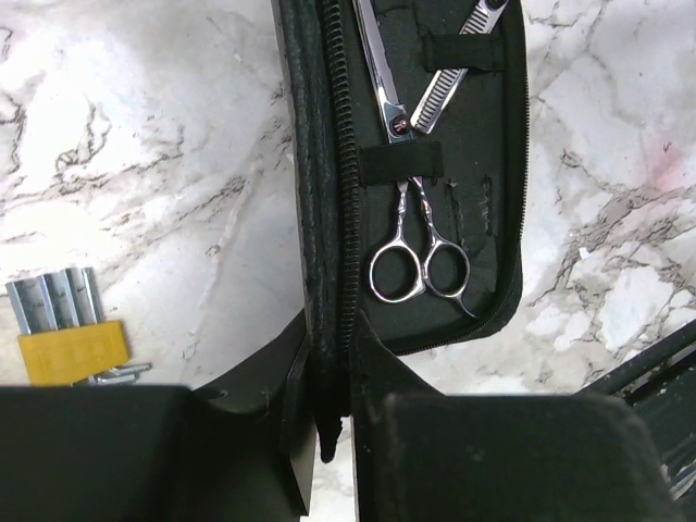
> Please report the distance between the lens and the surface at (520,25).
19.8 centimetres
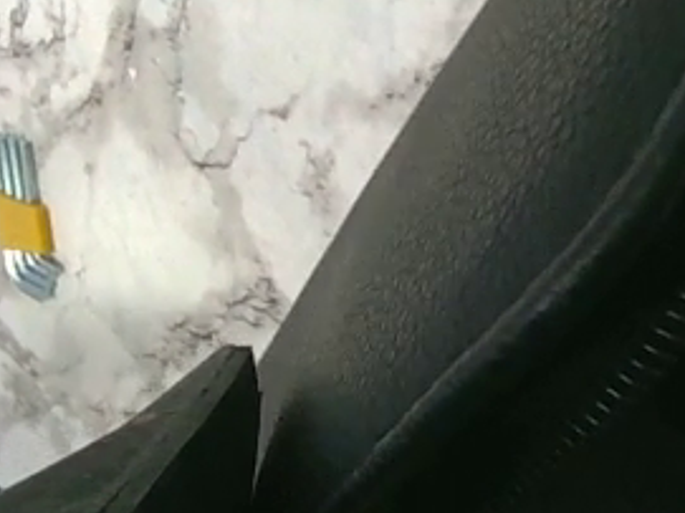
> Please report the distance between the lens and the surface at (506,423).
9.1 centimetres
